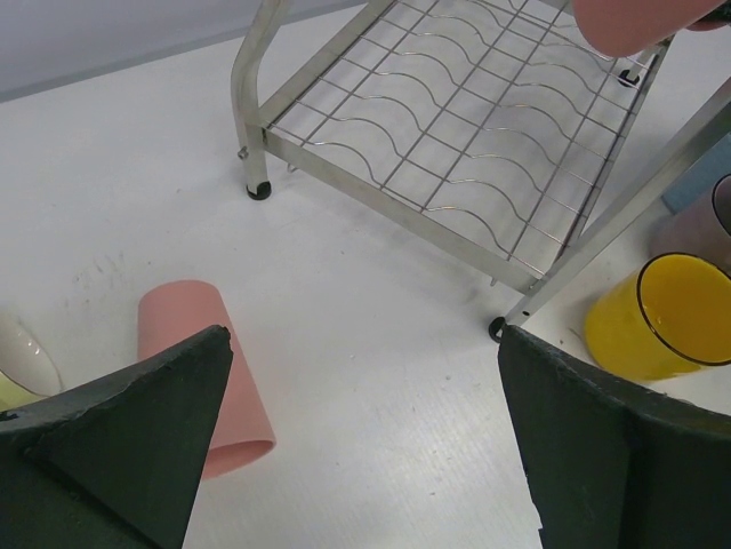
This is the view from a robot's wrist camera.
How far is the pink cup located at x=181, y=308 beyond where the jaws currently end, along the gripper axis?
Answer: Estimated 10.4 centimeters.
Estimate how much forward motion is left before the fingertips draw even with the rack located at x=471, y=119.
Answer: Estimated 36.8 centimeters.
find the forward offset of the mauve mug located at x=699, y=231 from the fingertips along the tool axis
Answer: Around 18.9 centimeters forward.
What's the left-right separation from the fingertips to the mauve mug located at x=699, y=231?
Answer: 27.6 centimeters right, approximately.
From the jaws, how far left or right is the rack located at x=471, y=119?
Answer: That's 11.1 centimeters right.
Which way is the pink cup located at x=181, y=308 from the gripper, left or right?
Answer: Looks like left.
